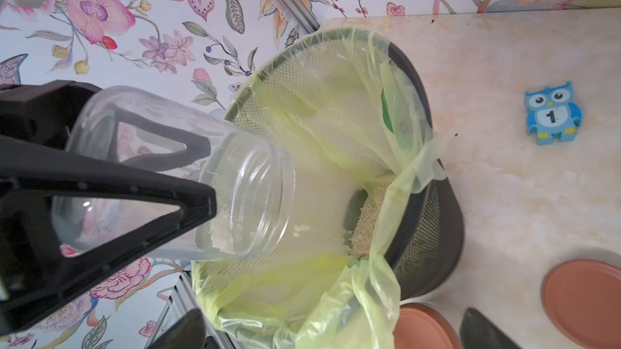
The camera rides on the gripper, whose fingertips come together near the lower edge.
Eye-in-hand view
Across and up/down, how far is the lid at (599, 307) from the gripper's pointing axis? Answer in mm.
The alignment correction needed for the lid at (599, 307) in the tool frame is 260 millimeters to the right and 129 millimeters down.
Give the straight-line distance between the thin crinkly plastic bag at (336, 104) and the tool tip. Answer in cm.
That's about 21.6 centimeters.
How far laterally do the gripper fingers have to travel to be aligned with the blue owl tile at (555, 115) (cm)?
27.5 centimeters to the right or so.
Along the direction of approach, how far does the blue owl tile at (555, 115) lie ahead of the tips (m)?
About 0.261 meters along the axis.
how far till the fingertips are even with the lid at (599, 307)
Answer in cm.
Roughly 11.5 centimeters.
